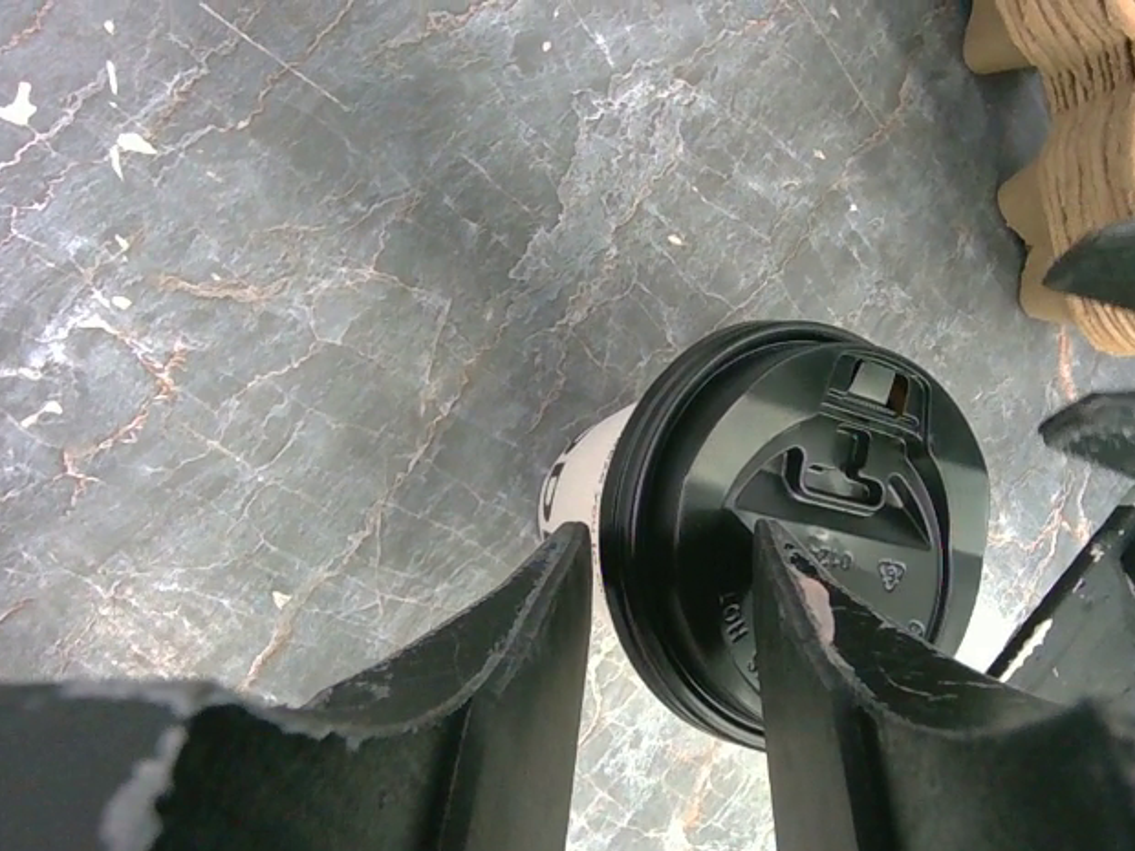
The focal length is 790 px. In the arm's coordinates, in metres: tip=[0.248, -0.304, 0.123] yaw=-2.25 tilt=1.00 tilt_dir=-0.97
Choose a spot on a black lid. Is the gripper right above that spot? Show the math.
Black lid: at (824, 458)
Where the gripper would land: (668, 540)
Offset right in the image ≈ 0.031 m
Offset up in the image ≈ 0.015 m
Image right, in the arm's axes = (cos(yaw), sin(yaw)) = (cos(-2.25), sin(-2.25)) = (-0.628, -0.778)
Image up, in the arm's axes = (-sin(yaw), cos(yaw)) = (0.778, -0.628)
Move = offset right × image right + offset up × image up = 0.031 × (-0.628, -0.778) + 0.015 × (0.778, -0.628) = (-0.008, -0.034) m
Target = tip + move = (0.248, -0.304) + (-0.008, -0.034) = (0.240, -0.338) m
Length of the move = √((-0.008)² + (-0.034)²) = 0.035 m
Lined up (within 0.02 m)? 0.035 ≥ 0.02, so no
